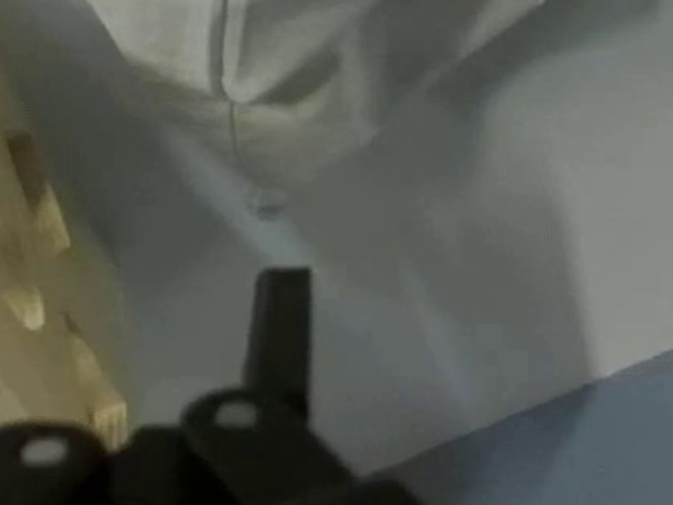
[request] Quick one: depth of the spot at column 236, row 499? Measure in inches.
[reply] 4.3 in
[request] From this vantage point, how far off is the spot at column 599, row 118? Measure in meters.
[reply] 0.419 m
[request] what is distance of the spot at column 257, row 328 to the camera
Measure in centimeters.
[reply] 14.5 cm
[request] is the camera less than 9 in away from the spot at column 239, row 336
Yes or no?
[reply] No
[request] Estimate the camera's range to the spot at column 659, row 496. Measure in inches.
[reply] 18.3 in
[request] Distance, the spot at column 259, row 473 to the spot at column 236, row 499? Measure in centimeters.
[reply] 0.4 cm
